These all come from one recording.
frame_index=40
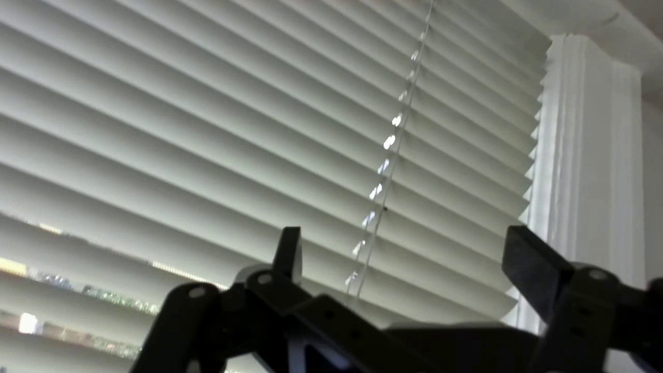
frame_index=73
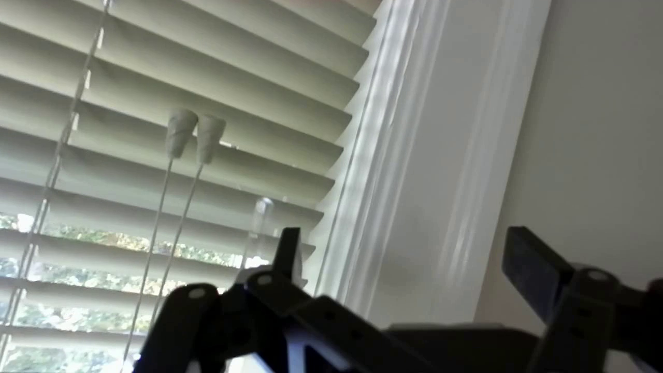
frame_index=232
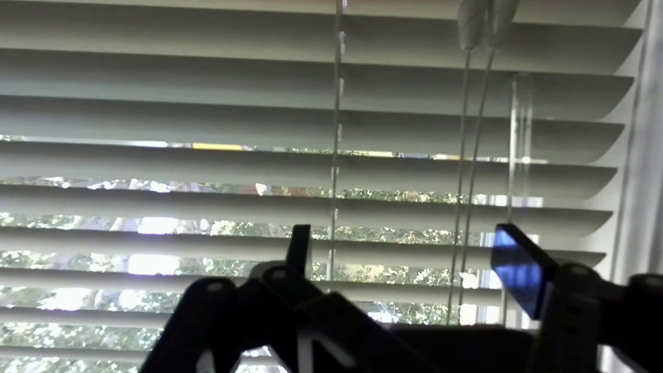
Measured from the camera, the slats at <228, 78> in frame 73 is 19 cm away.
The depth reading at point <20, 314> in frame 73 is 17 cm.
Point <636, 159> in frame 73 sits 24 cm from the camera.
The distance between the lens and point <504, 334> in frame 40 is 9 cm.
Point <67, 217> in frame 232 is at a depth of 19 cm.
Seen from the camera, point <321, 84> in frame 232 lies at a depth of 17 cm.
